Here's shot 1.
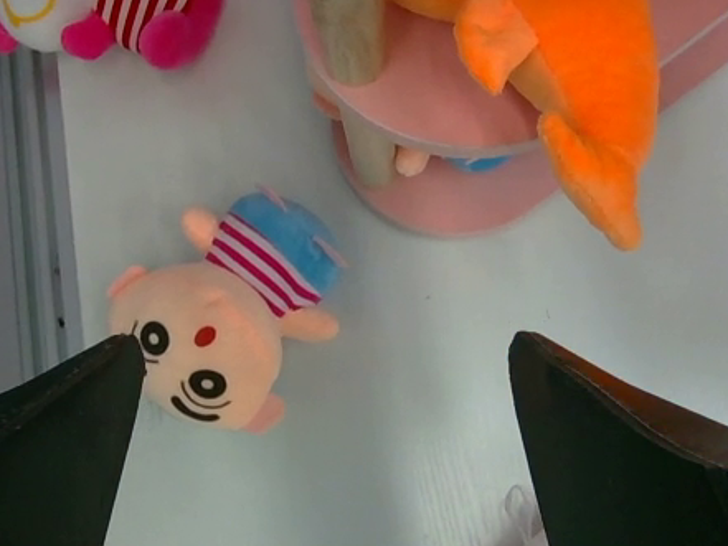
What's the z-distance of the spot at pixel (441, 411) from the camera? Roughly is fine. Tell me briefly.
Depth: 47 cm.
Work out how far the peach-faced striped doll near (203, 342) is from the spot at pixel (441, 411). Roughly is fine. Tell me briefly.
They're about 18 cm apart.
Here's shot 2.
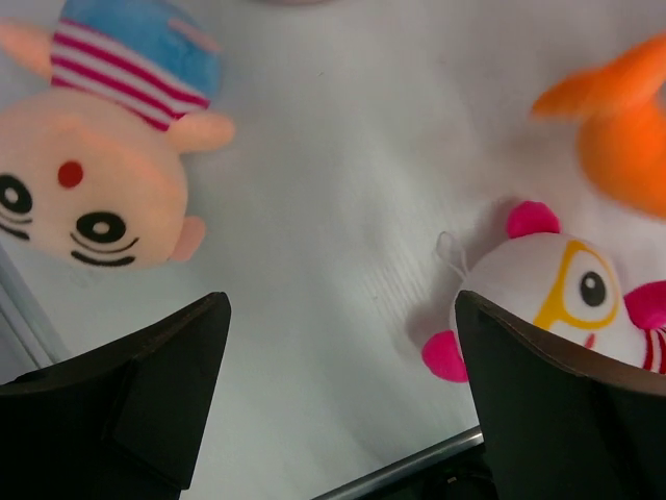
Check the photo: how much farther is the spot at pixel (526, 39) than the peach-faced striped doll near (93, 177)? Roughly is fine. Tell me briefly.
Depth difference is 8 cm.
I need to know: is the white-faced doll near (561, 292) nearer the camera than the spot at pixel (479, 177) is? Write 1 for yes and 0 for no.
1
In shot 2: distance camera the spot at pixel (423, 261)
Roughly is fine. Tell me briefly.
That's 31 cm.
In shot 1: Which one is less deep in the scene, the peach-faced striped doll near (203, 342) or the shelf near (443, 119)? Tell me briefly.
I'd say the shelf.
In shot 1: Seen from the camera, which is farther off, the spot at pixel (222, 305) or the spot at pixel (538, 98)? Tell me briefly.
The spot at pixel (222, 305) is the more distant one.
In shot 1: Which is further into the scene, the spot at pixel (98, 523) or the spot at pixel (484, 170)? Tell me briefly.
I'd go with the spot at pixel (484, 170).
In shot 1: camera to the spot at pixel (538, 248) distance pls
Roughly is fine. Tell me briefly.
Close to 48 cm.
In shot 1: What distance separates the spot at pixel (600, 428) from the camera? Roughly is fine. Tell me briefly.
About 10 cm from the camera.
